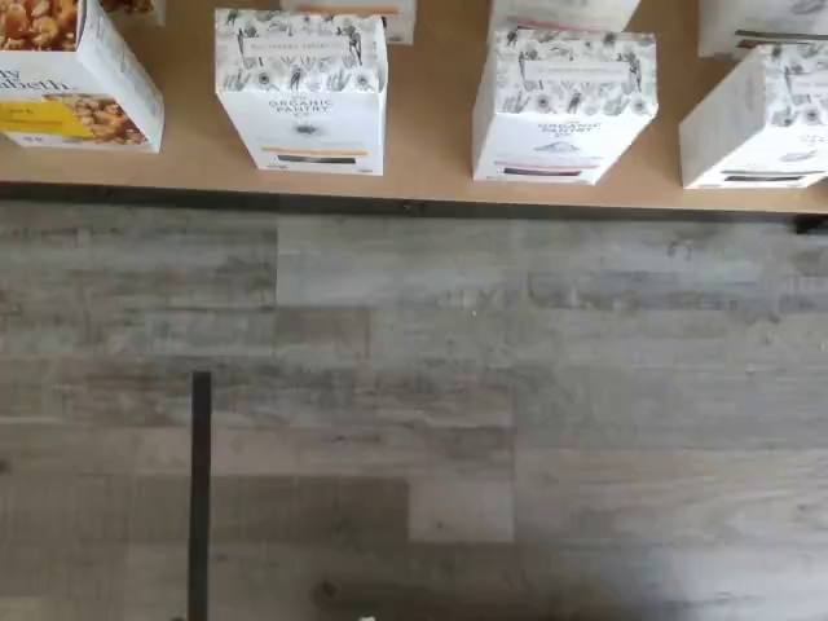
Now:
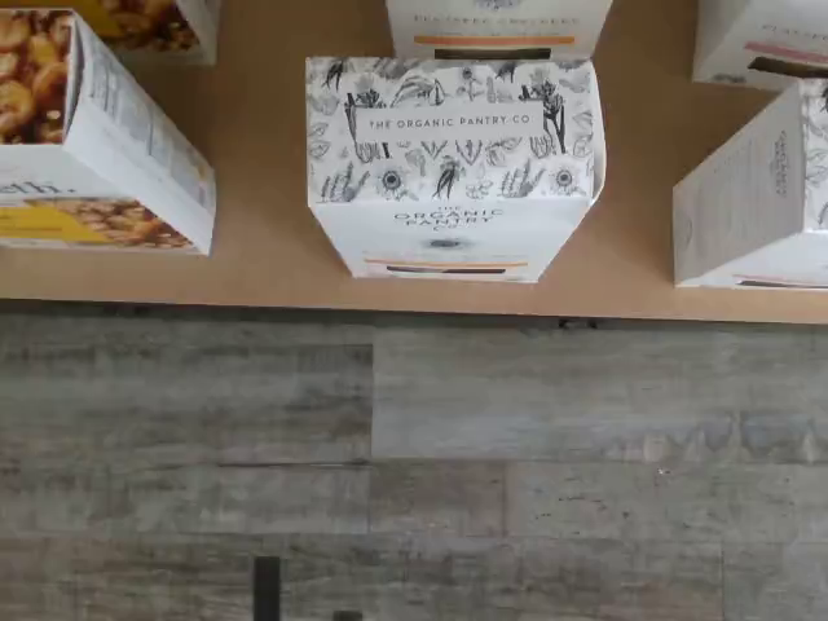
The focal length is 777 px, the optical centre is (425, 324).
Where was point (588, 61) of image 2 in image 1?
[374, 14]
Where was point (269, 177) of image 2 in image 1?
[202, 102]
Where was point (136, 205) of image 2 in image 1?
[113, 102]
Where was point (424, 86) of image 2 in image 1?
[283, 25]
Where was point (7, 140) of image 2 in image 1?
[42, 49]
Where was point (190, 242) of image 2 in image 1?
[146, 139]
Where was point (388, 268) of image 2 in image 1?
[279, 157]
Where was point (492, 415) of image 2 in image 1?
[360, 276]
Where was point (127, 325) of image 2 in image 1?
[101, 211]
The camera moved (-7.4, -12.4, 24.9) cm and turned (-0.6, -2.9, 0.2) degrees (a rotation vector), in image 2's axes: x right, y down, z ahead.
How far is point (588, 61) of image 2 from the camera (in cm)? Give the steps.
Same point in image 1: (374, 14)
Lens distortion: small
Corrected for the turn = (374, 14) rotated by (0.6, 2.9, -0.2) degrees = (412, 5)
Parallax in x = 412 - 588 = -176 px
Pixels from centre = 412 - 425 = -13 px
Depth = (focal length · move right - pixels from centre · move ahead) / parallax = (777 · (-7.4) - (-13) · 24.9) / (-176) = (-5749.8 - (-323.7)) / (-176) = -5426.1 / (-176) = 30.8 cm
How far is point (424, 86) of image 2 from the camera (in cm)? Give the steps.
Same point in image 1: (283, 25)
Lens distortion: small
Corrected for the turn = (283, 25) rotated by (0.6, 2.9, -0.2) degrees = (322, 18)
Parallax in x = 322 - 424 = -102 px
Pixels from centre = 322 - 425 = -103 px
Depth = (focal length · move right - pixels from centre · move ahead) / parallax = (777 · (-7.4) - (-103) · 24.9) / (-102) = (-5749.8 - (-2564.7)) / (-102) = -3185.1 / (-102) = 31.2 cm
